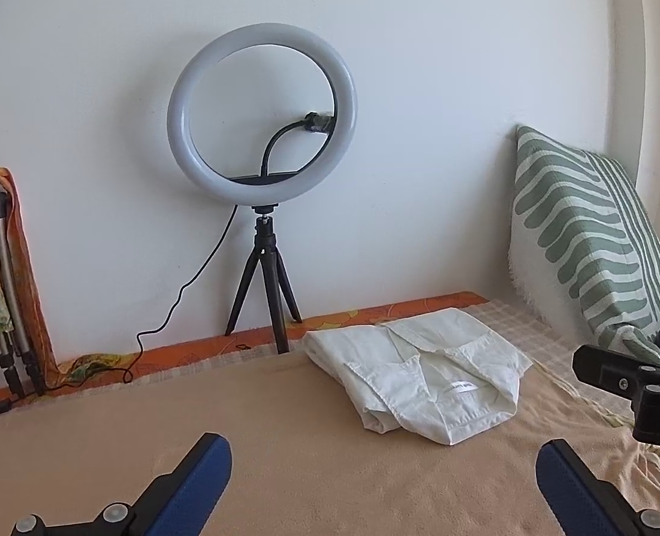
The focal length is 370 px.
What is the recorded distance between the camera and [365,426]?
36.8 cm

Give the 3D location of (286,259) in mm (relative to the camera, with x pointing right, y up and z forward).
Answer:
(-73, 15, 617)

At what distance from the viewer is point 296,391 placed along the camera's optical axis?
0.436m

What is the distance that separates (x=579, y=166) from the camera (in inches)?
28.74

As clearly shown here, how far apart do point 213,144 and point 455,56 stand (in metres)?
0.484

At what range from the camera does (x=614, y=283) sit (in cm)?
57.9

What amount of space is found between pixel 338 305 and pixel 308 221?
174mm

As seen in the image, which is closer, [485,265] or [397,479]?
[397,479]

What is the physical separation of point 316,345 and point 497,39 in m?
0.737

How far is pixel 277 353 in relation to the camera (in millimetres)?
525

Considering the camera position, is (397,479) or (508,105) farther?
(508,105)

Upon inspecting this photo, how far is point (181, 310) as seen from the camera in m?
0.559

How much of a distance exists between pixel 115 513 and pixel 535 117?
3.206 feet

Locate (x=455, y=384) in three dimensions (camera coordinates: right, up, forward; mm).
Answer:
(146, -134, 397)

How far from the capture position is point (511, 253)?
781mm

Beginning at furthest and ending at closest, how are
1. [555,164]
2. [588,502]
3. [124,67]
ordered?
1. [555,164]
2. [124,67]
3. [588,502]

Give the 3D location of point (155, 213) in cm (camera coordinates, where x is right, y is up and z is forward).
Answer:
(-25.8, 8.8, 50.1)

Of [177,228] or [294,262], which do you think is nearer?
[177,228]

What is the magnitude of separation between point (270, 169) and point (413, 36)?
0.364m

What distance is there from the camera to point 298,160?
1.852ft

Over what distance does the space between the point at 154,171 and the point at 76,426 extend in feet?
1.173

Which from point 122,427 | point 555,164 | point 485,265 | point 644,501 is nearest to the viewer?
point 644,501

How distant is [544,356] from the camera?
513mm
